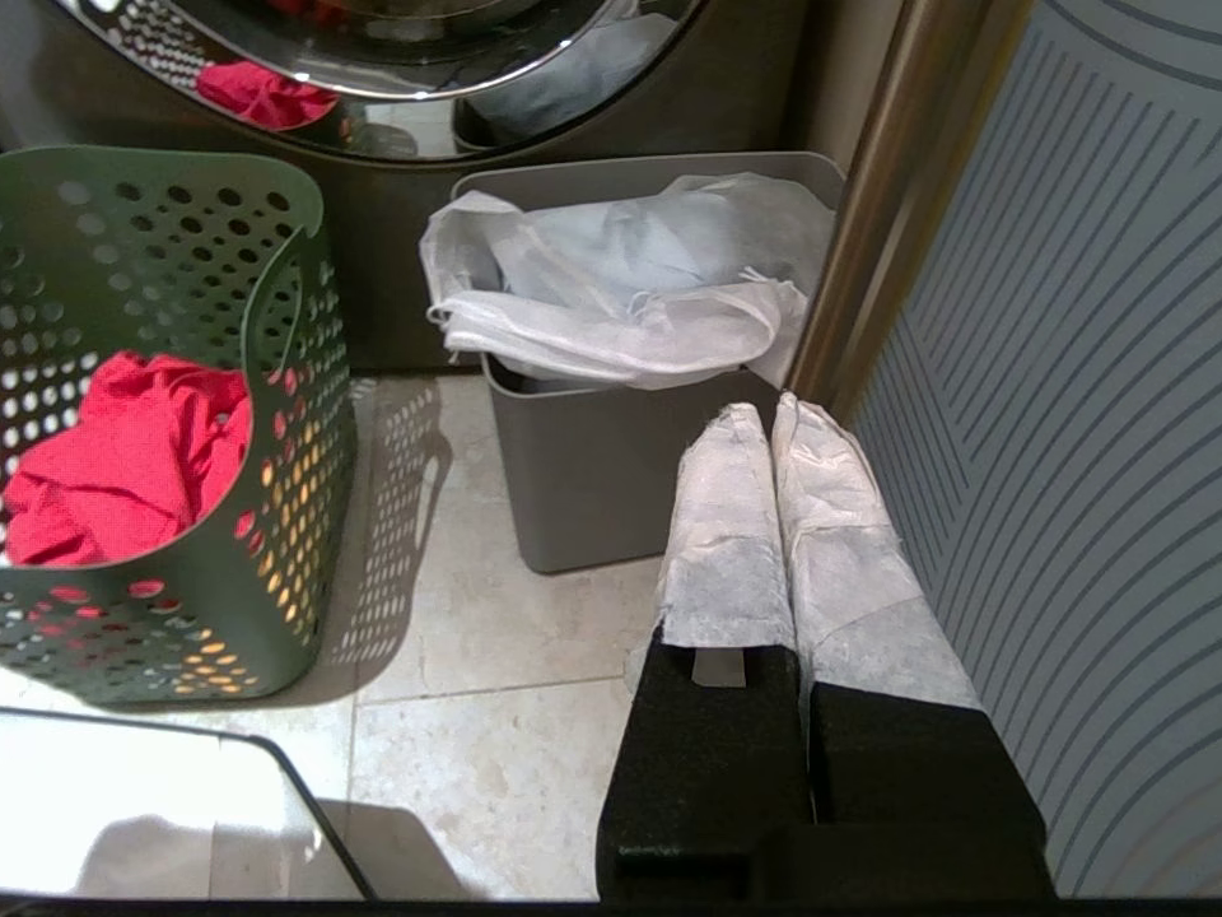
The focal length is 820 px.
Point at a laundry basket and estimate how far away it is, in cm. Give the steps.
Pixel: (83, 252)
Edges: (119, 149), (119, 704)
Size in the image = 704 - 149 = 555 px
True size ~ 44.8 cm
Depth = focal length * true size / size in the image = 820 * 44.8 / 555 = 66.2 cm
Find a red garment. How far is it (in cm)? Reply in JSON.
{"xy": [265, 97], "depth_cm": 65.1}
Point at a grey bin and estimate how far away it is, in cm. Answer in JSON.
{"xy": [592, 441], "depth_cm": 63.8}
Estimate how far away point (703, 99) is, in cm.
72.5
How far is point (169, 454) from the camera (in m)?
0.605
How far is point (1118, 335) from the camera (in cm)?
29.8
